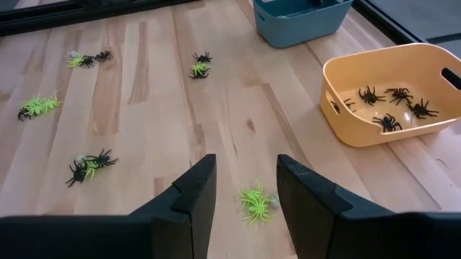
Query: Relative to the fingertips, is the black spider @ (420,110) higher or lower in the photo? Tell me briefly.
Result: The black spider @ (420,110) is higher in the photo.
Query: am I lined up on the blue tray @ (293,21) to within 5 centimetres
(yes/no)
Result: no
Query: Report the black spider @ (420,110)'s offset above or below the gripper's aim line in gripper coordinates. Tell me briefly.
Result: It's 2.7 centimetres down.
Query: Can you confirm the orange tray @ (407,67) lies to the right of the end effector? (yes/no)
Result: yes
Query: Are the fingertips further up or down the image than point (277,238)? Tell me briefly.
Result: In the image, the fingertips appear further up.
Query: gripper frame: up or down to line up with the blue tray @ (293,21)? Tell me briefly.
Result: Shift up.
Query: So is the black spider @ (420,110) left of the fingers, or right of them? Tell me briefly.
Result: Right, no doubt.
